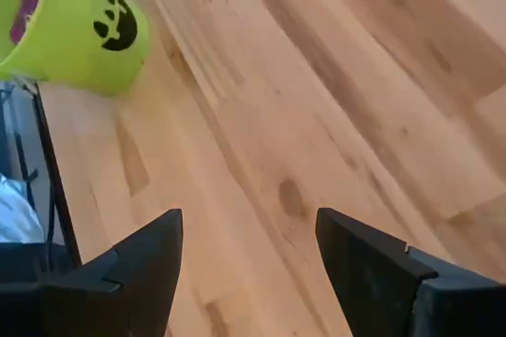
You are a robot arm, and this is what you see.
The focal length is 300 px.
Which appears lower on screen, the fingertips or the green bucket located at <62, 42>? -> The fingertips are lower in the picture.
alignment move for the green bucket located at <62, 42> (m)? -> Slide 0.151 m left and 0.067 m up.
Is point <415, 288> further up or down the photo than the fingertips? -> In the photo, point <415, 288> appears further down.
